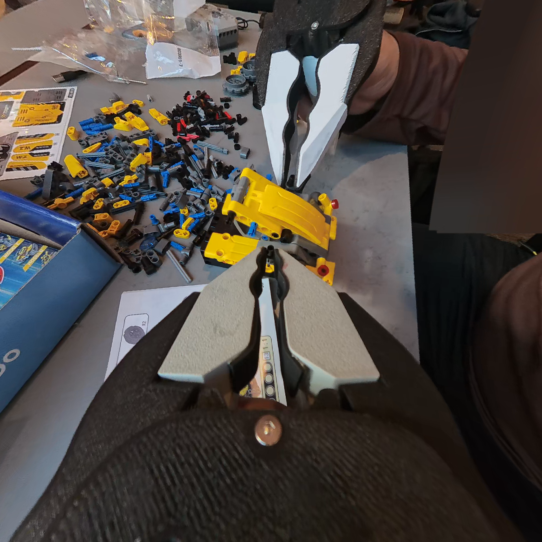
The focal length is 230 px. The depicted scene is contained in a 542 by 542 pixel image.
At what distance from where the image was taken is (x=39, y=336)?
155mm

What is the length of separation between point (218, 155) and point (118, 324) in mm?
220

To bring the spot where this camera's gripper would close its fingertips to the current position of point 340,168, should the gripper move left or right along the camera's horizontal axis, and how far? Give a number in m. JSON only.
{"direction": "right", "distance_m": 0.088}

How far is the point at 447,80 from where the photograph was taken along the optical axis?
0.795ft

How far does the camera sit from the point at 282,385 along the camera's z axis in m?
0.17

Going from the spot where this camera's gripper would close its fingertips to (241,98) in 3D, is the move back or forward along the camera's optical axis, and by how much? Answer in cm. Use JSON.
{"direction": "forward", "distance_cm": 19.2}

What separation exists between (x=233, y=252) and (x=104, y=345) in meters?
0.12

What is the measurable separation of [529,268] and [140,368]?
1.367 feet

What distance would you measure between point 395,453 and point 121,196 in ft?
0.95

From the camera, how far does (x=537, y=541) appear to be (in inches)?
8.30

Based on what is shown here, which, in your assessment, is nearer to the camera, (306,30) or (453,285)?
(306,30)

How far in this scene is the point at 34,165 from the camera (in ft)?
0.85

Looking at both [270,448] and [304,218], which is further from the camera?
[304,218]

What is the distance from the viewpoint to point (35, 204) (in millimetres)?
161

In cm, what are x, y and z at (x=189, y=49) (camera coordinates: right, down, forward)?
(-12.7, -34.6, 35.5)

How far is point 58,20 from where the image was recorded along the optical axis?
433 millimetres

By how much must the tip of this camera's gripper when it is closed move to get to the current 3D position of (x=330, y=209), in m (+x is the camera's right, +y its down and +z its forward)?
(0.051, -0.038, 0.042)

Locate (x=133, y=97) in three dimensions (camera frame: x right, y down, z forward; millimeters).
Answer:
(-200, -254, 332)

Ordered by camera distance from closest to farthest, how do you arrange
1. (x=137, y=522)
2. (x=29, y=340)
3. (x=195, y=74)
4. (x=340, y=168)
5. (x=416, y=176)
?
1. (x=137, y=522)
2. (x=29, y=340)
3. (x=340, y=168)
4. (x=195, y=74)
5. (x=416, y=176)

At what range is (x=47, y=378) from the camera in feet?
0.53

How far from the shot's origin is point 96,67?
300mm

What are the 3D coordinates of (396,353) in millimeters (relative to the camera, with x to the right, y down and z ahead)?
(39, 26, 71)

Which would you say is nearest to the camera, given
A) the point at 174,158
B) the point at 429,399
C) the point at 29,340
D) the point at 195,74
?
the point at 429,399

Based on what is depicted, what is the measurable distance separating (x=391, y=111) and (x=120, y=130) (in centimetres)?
33.4

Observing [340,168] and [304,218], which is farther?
[340,168]

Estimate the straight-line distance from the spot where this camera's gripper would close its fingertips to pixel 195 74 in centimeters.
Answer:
37.5

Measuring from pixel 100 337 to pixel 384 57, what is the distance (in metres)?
0.34
